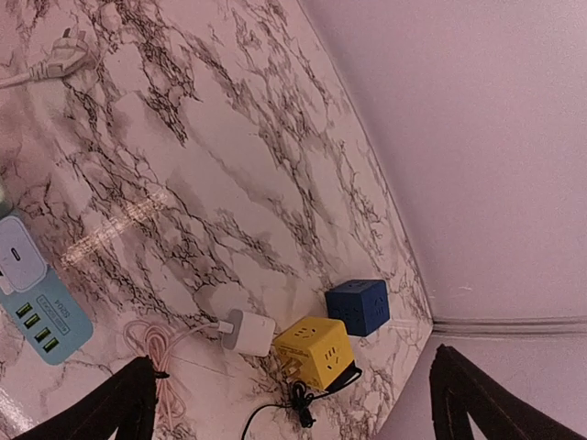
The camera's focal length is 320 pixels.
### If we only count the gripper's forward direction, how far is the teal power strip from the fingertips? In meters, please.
Approx. 0.064 metres

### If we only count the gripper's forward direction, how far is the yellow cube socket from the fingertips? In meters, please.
Approx. 0.148 metres

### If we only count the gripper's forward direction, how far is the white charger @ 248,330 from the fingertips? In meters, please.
Approx. 0.151 metres

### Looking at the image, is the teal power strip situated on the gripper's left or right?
Left

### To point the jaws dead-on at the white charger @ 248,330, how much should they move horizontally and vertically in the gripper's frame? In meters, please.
Left by 0.037 metres / down by 0.135 metres

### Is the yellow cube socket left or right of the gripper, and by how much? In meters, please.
Right by 0.029 metres

